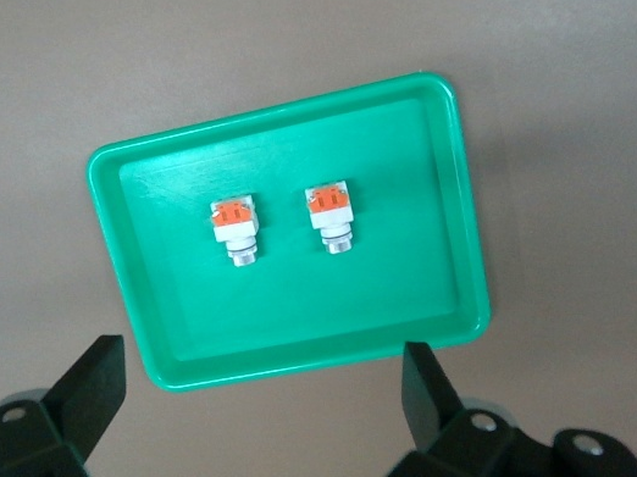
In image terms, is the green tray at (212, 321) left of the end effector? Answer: yes
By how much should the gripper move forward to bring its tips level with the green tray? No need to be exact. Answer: approximately 306 millimetres
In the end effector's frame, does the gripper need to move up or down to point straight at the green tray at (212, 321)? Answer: down
